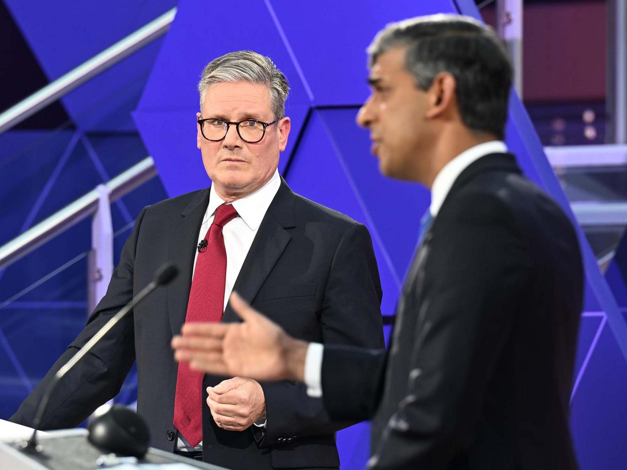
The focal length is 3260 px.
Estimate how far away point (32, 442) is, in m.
4.820
